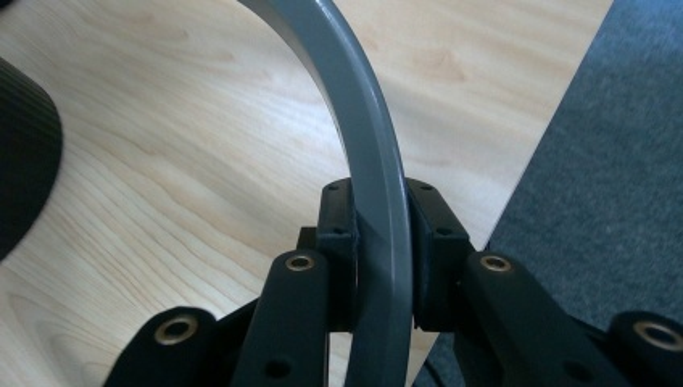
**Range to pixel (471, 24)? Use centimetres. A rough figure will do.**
Roughly 26 centimetres from the viewpoint.

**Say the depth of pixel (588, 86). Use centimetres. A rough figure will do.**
The depth is 87 centimetres.

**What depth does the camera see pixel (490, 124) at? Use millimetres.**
Depth: 230 millimetres.

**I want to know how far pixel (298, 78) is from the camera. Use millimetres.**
About 261 millimetres.

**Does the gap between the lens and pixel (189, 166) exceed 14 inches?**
No

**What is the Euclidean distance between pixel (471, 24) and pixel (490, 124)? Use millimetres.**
About 83 millimetres, straight-line.

